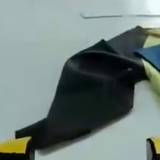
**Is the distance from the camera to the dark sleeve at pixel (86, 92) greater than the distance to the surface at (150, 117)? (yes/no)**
yes

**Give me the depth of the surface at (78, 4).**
57.0 cm

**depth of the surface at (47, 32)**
37.9 cm

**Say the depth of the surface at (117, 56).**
26.3 cm

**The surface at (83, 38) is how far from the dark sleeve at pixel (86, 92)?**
17.1 cm

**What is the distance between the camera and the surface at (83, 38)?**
35.3 cm

